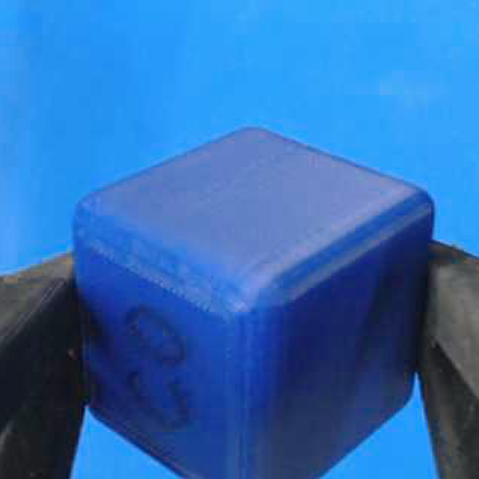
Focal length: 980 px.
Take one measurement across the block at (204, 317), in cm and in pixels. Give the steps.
True size ≈ 4.8 cm
Endpoints: (82, 303), (414, 342)
Size in the image = √((414 - 82)² + (342 - 303)²) = 334 px
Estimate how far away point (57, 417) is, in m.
0.14
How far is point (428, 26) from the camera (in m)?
0.47
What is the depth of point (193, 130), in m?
0.44
